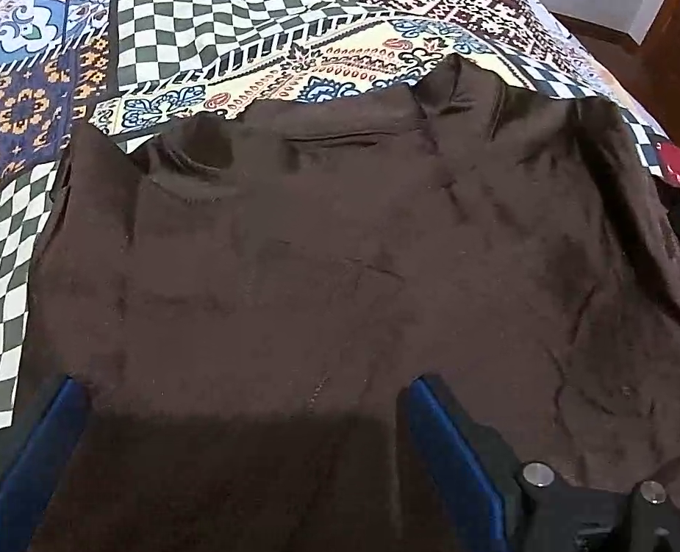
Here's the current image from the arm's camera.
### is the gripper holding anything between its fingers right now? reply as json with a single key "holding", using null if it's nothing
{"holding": null}

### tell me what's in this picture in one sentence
a dark brown piece of clothing is spread out on a colorful patterned bedspread, with a gripper's two blue-padded fingers reaching in from the bottom.

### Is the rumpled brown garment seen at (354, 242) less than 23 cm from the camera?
yes

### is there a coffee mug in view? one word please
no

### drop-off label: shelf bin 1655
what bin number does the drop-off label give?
the label says bin 1655.

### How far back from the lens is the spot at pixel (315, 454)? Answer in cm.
11.8 cm

